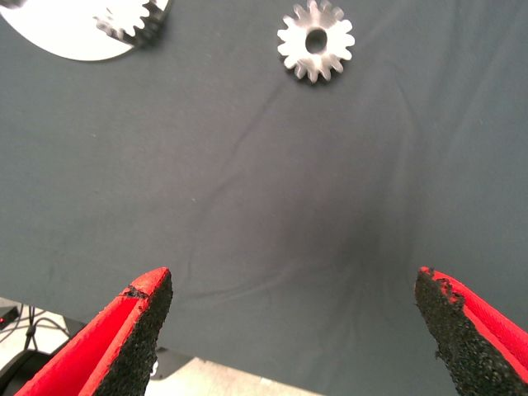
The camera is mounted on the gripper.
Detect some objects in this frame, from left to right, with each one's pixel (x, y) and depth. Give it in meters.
1. white round plate: [68, 29]; 0.231 m
2. silver metal gear: [133, 22]; 0.209 m
3. silver metal gear: [326, 21]; 0.208 m

